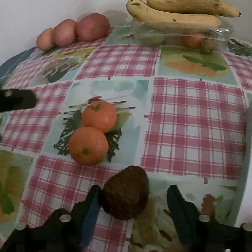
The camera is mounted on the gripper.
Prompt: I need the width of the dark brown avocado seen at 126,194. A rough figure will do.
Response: 0.04 m.

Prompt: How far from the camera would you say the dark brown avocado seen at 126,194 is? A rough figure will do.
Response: 0.11 m.

